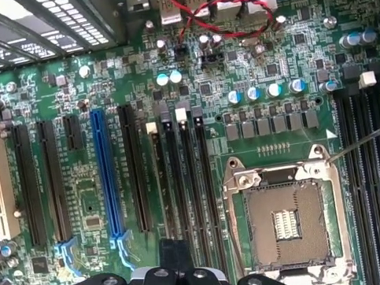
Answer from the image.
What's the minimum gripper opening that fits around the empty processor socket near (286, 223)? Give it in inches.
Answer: about 1.9 inches
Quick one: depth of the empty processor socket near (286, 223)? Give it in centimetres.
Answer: about 21.1 centimetres
